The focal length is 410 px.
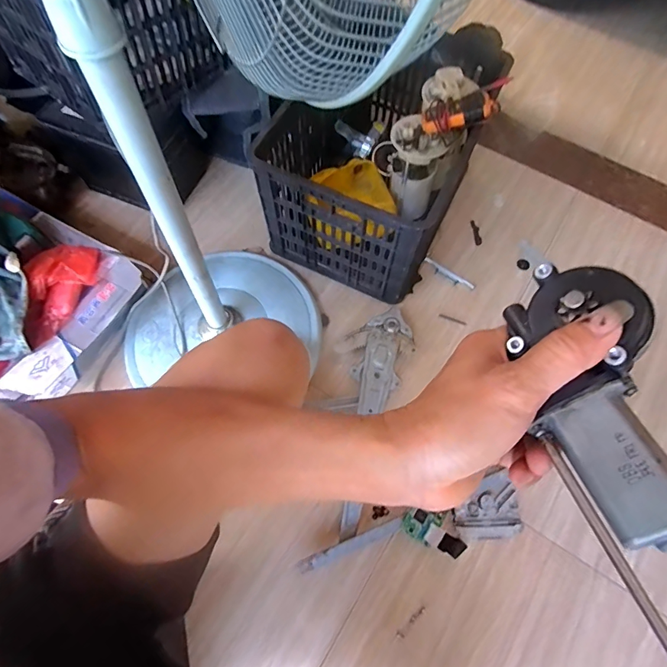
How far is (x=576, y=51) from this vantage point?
1.185m

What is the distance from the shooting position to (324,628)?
0.662m

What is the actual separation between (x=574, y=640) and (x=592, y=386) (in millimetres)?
688

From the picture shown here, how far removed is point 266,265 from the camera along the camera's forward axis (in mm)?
870

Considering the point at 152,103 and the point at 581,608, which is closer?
the point at 581,608

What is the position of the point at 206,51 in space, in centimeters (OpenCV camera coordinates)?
(-23.8, -52.5, 77.3)

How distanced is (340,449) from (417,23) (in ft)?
0.677

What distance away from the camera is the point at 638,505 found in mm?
181

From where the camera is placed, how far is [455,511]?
2.339 feet

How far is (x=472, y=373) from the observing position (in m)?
0.222

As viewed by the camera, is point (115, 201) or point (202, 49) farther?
point (115, 201)

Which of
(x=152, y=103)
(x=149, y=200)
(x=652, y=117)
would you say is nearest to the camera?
(x=149, y=200)

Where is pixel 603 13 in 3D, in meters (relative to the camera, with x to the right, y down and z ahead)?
(0.794, -0.940, 1.220)

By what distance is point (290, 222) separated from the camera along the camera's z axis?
79.9cm

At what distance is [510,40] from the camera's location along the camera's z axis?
48.37 inches

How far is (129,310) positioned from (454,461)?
789 millimetres

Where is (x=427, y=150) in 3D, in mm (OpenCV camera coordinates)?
(176, -342, 774)

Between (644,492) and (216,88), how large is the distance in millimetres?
918

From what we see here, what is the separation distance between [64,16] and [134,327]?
61.4cm

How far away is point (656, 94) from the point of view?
1.117 metres

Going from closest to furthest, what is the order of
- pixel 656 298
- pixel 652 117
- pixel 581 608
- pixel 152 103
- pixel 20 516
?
pixel 20 516
pixel 581 608
pixel 152 103
pixel 656 298
pixel 652 117

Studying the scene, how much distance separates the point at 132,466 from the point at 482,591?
2.142 feet

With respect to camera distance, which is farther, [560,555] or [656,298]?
[656,298]
